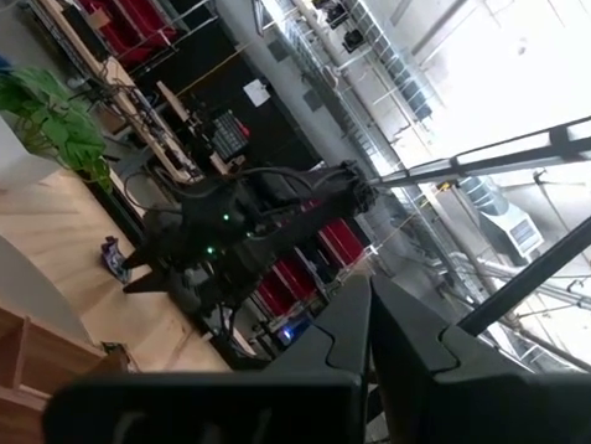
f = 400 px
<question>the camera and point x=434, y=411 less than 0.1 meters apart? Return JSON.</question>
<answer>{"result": true}</answer>
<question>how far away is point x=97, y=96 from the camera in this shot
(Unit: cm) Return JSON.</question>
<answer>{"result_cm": 192.0}</answer>
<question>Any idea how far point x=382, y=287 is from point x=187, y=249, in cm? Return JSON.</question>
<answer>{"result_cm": 50.6}</answer>
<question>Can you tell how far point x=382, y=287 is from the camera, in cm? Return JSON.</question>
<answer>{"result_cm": 9.4}</answer>
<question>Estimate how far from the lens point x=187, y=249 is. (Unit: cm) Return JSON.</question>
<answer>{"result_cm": 57.1}</answer>
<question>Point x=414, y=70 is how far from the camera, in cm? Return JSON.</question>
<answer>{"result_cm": 357.5}</answer>
